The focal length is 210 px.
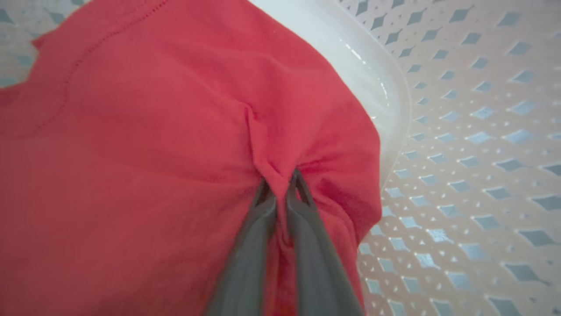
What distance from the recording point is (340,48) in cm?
14.4

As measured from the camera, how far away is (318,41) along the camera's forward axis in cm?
14.3

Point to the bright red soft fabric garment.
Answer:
(131, 131)

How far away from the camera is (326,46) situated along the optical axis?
0.14 m
